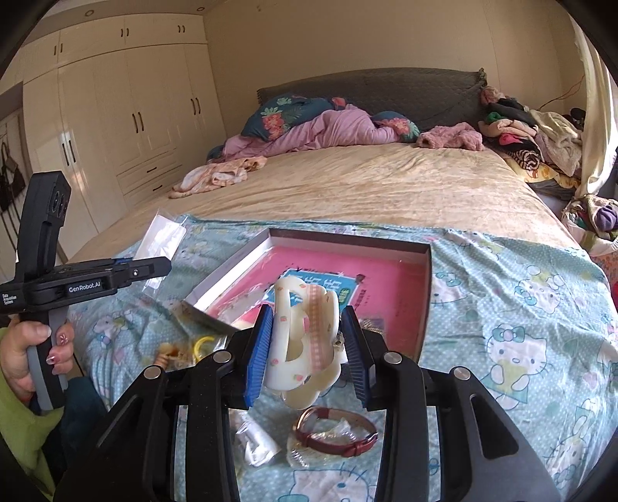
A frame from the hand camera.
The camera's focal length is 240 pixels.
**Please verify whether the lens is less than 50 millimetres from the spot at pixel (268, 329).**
No.

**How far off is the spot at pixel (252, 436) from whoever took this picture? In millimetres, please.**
161 millimetres.

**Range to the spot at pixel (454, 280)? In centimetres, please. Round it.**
30 centimetres.

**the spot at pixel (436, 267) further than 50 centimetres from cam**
No.

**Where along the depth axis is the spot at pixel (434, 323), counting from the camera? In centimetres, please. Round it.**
25 centimetres.

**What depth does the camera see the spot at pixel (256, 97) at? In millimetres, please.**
2222 millimetres.

